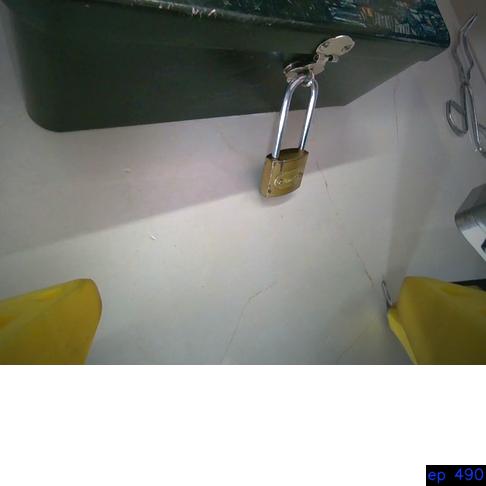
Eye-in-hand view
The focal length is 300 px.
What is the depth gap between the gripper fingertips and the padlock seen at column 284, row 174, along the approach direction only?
3.6 inches
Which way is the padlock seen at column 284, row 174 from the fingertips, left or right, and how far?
0.9 inches right
